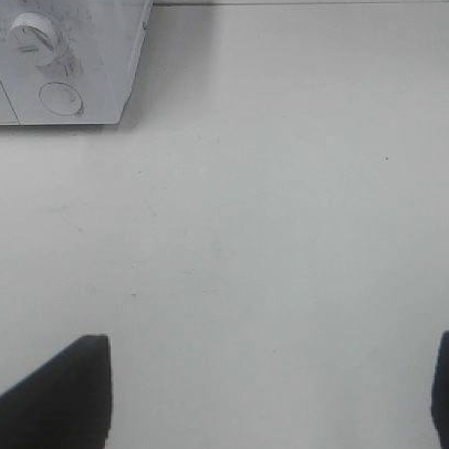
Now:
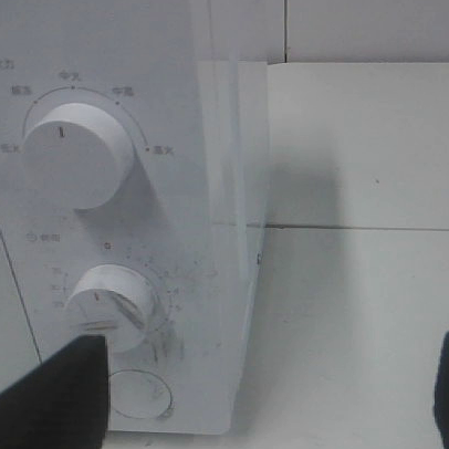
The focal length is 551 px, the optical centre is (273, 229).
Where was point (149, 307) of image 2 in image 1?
[55, 38]
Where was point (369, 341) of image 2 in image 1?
[218, 78]
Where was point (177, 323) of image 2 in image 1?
[75, 50]
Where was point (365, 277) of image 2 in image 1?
[224, 39]
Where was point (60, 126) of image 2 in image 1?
out of view
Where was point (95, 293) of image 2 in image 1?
[22, 28]
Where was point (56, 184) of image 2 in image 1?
out of view
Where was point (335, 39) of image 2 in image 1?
out of view
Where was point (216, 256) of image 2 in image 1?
[89, 5]
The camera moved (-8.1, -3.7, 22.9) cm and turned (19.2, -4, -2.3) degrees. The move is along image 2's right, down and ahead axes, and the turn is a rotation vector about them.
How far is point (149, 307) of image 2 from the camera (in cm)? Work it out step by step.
In image 1: (55, 38)
Lens distortion: small
With the camera's turn undone = (55, 38) rotated by (-19.2, 4, 2.3) degrees = (113, 225)
Shift in y = 225 - 307 = -82 px
Pixels from centre = 225 - 229 = -4 px
Depth = (focal length × move down - pixels from centre × move ahead) / shift = (551 × (-3.7) - (-4) × 22.9) / (-82) = (-2038.7 - (-91.6)) / (-82) = -1947.1 / (-82) = 23.7 cm
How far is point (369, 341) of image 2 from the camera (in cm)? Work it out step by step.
In image 1: (218, 78)
Lens distortion: small
With the camera's turn undone = (218, 78) rotated by (-19.2, 4, 2.3) degrees = (260, 265)
Shift in x = 260 - 369 = -109 px
Pixels from centre = 260 - 273 = -13 px
Depth = (focal length × move right - pixels from centre × move ahead) / shift = (551 × (-8.1) - (-13) × 22.9) / (-109) = (-4463.1 - (-297.7)) / (-109) = -4165.4 / (-109) = 38.2 cm
